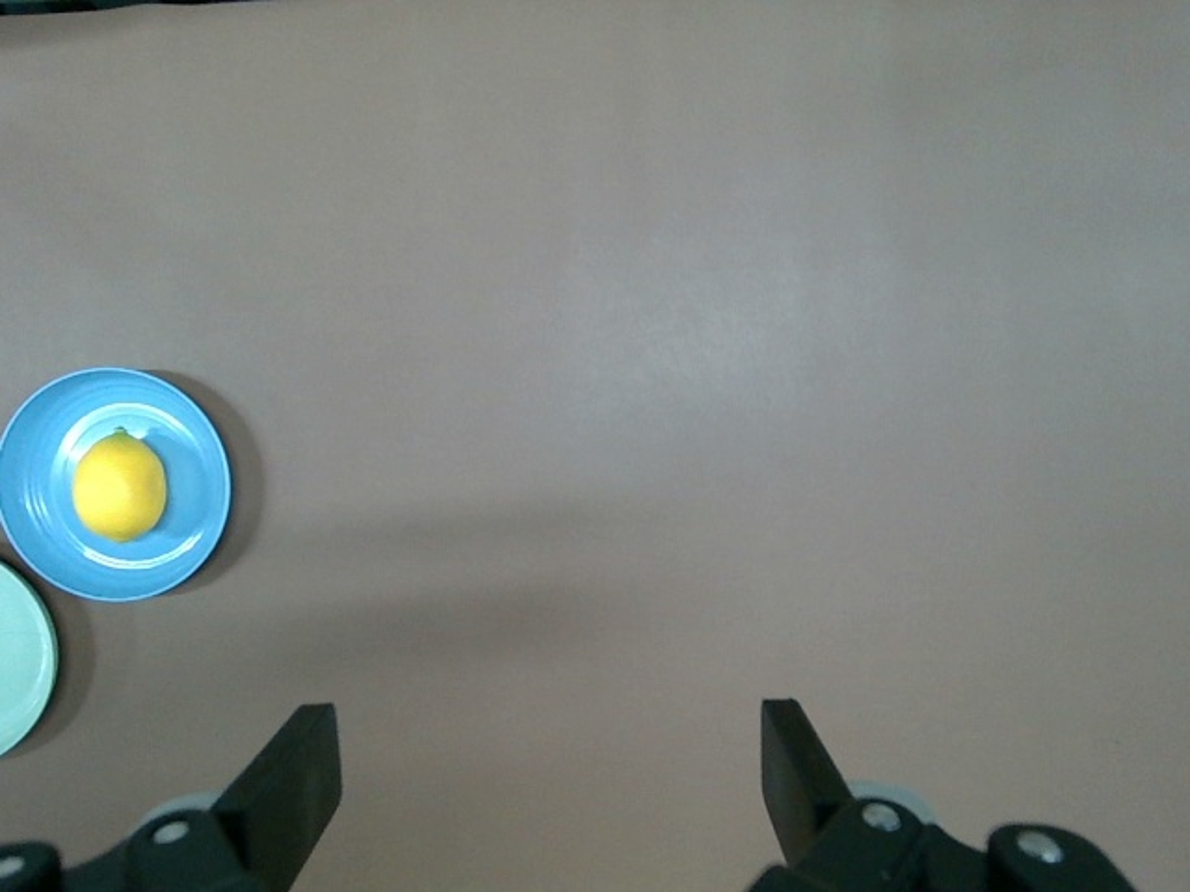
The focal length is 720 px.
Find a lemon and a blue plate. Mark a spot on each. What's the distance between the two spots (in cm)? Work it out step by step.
Lemon: at (121, 487), depth ≈ 56.3 cm
Blue plate: at (80, 407), depth ≈ 60.8 cm
Difference across the image ≈ 9.2 cm
Depth difference = 60.8 - 56.3 = 4.5 cm
Distance = √(difference across the image² + depth difference²) = √(9.2² + 4.5²) = 10.2 cm
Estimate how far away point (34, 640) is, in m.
0.618
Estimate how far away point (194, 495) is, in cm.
61.5
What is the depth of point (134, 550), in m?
0.615
